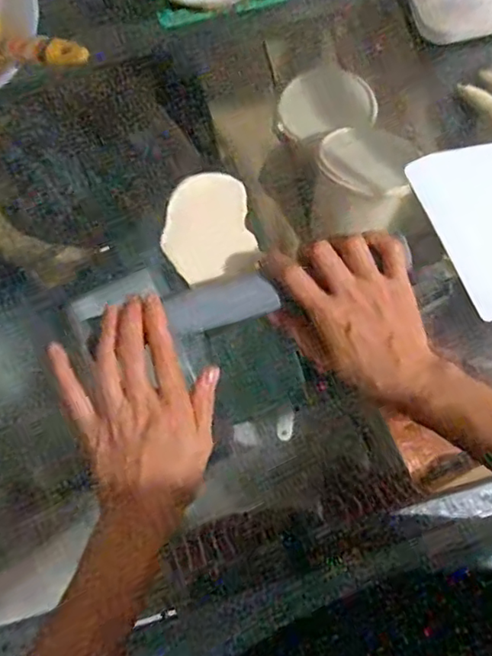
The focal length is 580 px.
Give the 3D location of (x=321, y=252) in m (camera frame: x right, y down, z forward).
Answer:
(0.059, -0.060, 0.441)

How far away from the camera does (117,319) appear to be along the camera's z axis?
17.45 inches

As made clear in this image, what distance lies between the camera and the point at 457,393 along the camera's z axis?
40.9 centimetres

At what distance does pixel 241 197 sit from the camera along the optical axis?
49.8cm

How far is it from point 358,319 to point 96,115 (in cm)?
76.1

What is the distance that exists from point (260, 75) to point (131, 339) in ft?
2.599

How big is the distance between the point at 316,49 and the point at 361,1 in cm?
11.7

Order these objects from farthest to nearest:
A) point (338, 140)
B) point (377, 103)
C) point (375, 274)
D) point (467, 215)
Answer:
point (377, 103), point (338, 140), point (467, 215), point (375, 274)

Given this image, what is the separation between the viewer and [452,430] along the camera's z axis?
1.366 feet

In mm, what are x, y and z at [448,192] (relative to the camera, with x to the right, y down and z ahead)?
(178, -120, 490)

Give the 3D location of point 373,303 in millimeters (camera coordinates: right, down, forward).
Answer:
(97, -20, 438)

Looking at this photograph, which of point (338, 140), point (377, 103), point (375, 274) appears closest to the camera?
point (375, 274)

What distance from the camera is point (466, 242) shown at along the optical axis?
19.04 inches

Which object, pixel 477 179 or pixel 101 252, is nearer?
pixel 477 179

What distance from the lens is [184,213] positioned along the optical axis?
0.496 meters

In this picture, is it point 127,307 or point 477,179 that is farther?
point 477,179

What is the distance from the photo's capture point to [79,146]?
1.022 meters

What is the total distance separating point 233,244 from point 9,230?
2.271 feet

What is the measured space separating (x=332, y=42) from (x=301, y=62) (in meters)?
0.071

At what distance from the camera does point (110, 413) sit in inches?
17.32

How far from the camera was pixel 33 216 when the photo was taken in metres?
1.054

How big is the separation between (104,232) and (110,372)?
0.695 m

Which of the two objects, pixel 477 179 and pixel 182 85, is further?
pixel 182 85
